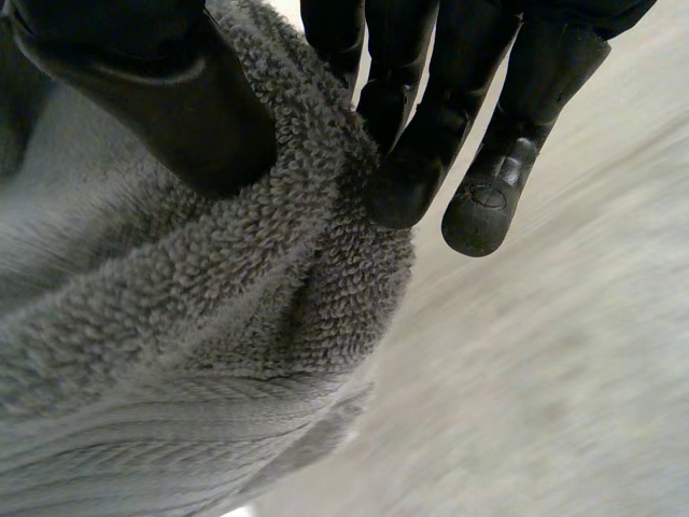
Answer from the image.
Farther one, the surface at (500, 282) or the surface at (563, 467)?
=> The surface at (500, 282).
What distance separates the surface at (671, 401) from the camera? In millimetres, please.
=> About 441 mm.
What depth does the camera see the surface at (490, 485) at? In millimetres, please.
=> About 471 mm.
